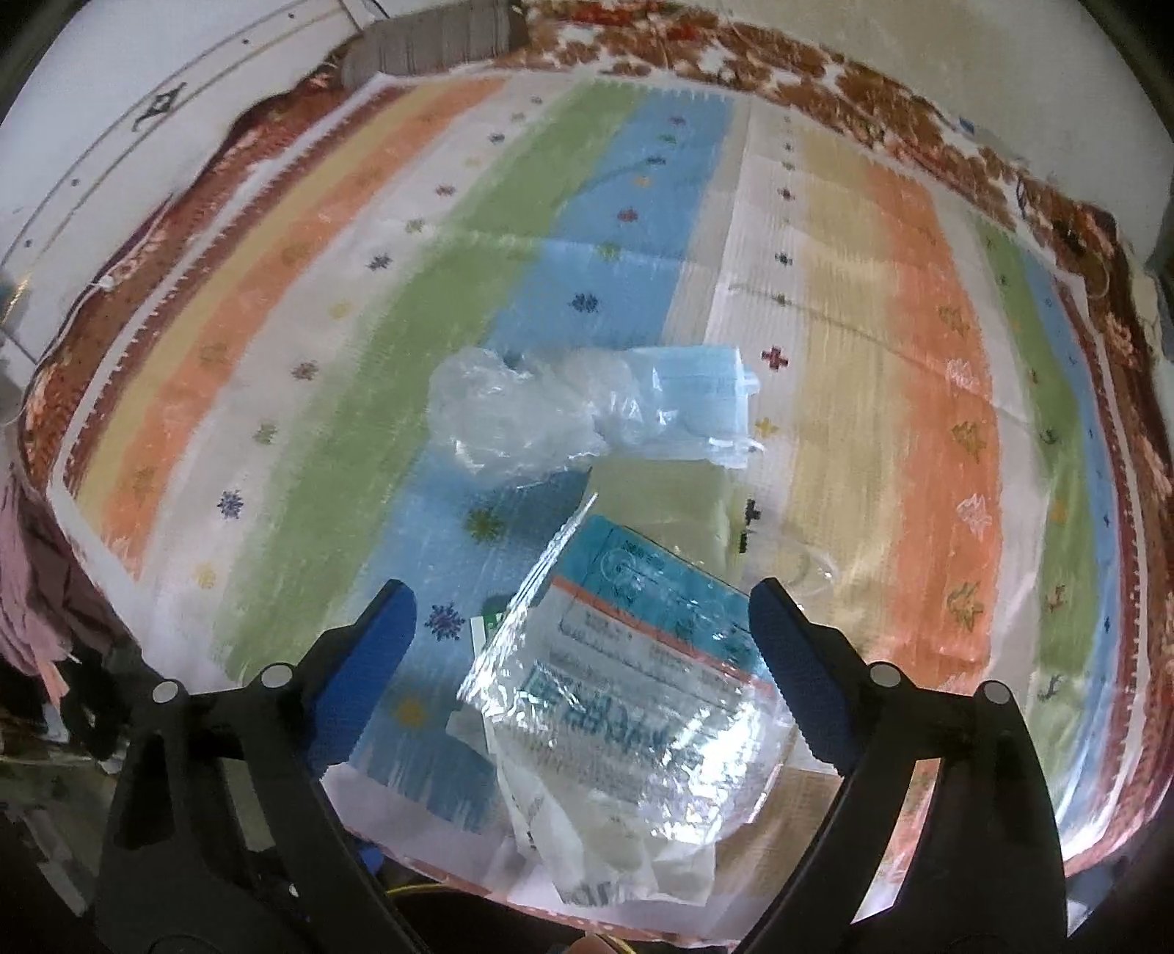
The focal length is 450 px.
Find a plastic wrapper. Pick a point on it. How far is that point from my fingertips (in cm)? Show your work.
Where the fingertips would meet: at (585, 589), depth ~ 12.9 cm
Plastic wrapper: at (532, 419), depth ~ 20.9 cm
Ahead = object depth - fingertip depth = 20.9 - 12.9 = 8.0 cm
Right of the fingertips ~ -2.4 cm
Down from the fingertips ~ -5.8 cm
Straight-line distance = sqrt(ahead**2 + right**2 + down**2) = sqrt(8.0**2 + (-2.4)**2 + (-5.8)**2) = 10.2 cm
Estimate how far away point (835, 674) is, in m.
0.071
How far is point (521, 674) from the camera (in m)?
0.133
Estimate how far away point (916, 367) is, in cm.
29.3
